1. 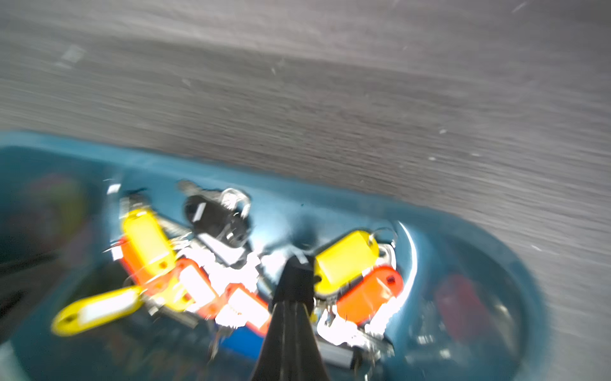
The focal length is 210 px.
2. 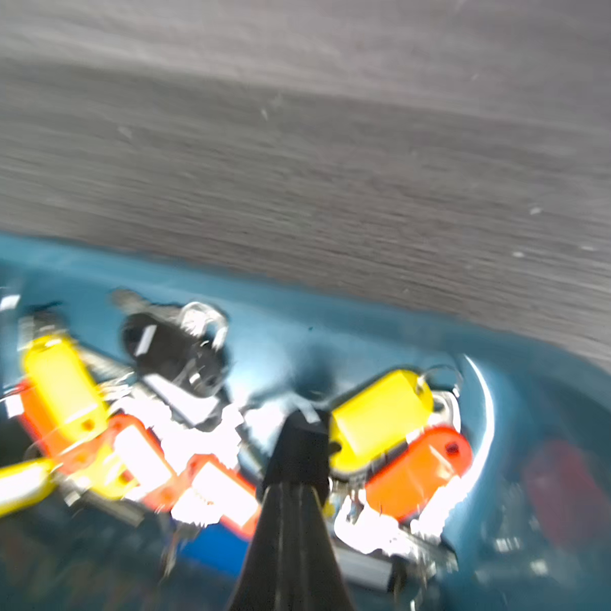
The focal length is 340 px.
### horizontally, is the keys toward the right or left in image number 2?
Left

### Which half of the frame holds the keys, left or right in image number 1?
Left

